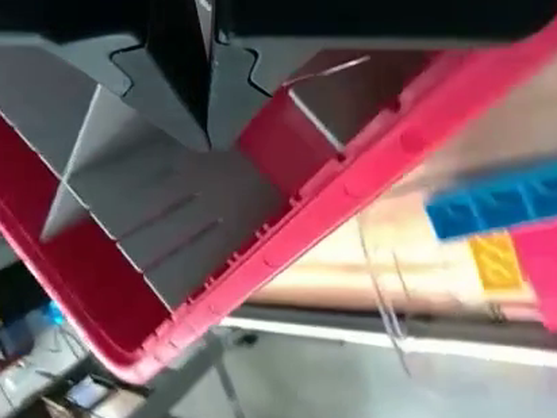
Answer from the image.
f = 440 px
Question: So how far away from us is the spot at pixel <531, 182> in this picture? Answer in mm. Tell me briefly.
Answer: It's about 278 mm away.

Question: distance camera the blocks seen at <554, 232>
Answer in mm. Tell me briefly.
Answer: Somewhere near 307 mm.

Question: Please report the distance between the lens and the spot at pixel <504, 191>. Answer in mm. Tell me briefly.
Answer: About 288 mm from the camera.

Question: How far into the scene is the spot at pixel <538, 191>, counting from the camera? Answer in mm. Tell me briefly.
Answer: That's 280 mm.

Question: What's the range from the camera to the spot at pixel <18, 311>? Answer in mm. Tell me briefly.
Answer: About 2175 mm.

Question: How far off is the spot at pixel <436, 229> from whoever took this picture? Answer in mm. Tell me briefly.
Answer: It's about 314 mm away.

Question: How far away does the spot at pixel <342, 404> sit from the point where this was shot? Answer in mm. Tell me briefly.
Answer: 1785 mm, roughly.

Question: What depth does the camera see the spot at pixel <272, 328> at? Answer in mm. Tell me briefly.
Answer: Its depth is about 540 mm.

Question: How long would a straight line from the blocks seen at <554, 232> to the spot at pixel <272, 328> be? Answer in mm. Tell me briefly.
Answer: I get 330 mm.

